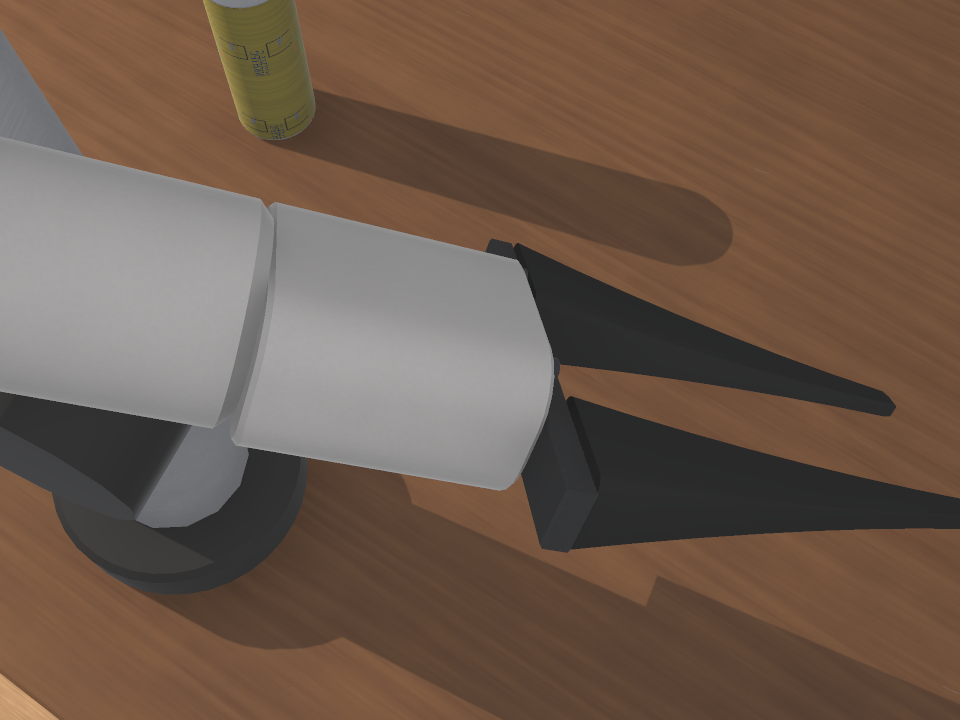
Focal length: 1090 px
Tell me the distance from the camera to point [39, 411]. A rough figure will do. 42 cm
Tell me the distance from the camera to point [1, 192]. A rough figure will do. 18 cm
Tell me the distance from the camera to point [318, 324]. A rough figure will do. 19 cm
Tell me the distance from the camera to point [29, 131]. A rough figure will do. 34 cm
Tell me the distance from the camera to point [790, 3]. A rough figure will do. 80 cm
